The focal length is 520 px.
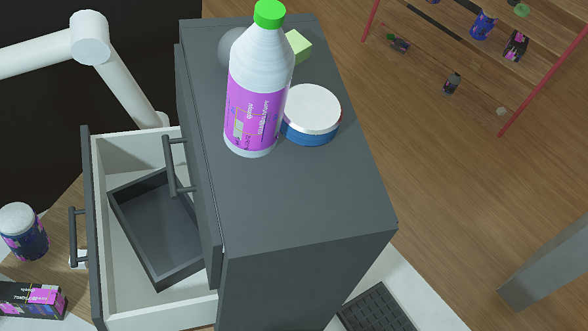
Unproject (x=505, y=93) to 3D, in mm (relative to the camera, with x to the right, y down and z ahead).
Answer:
(961, -326, 2350)

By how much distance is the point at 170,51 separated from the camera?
1.46 metres

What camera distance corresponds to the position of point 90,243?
0.75 meters

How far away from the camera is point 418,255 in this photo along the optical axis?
6.643ft

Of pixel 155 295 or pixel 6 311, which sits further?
pixel 6 311

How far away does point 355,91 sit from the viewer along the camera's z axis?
8.038 ft

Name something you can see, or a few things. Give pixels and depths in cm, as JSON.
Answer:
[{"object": "can", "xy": [311, 115], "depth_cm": 65.7}, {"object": "bin", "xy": [159, 228], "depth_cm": 93.6}, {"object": "bottle", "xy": [258, 83], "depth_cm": 53.5}, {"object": "jar", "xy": [23, 232], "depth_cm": 96.3}]

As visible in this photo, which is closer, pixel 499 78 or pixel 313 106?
pixel 313 106

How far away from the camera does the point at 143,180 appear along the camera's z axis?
0.93 metres

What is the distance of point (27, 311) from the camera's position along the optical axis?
965 millimetres

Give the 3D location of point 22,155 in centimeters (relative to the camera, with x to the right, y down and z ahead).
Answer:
(-72.3, -2.7, 137.8)

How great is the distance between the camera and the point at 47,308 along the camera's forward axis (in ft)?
3.10

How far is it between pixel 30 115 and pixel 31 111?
0.050 feet

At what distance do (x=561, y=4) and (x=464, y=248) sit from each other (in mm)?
991

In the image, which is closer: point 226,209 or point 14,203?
point 226,209

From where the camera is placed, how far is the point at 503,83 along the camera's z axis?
7.820 feet

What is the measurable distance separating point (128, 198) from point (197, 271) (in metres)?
0.19

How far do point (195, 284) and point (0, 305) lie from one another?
0.37 m
